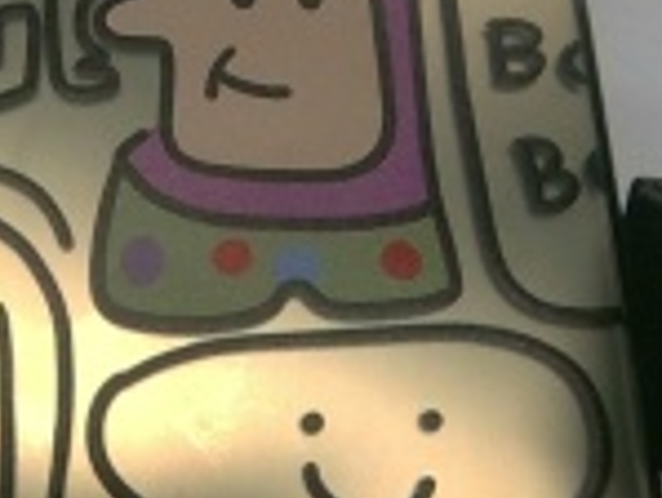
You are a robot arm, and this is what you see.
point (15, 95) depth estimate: 8.5 cm
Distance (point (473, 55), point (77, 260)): 4.1 cm
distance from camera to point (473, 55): 9.3 cm
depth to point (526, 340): 8.6 cm
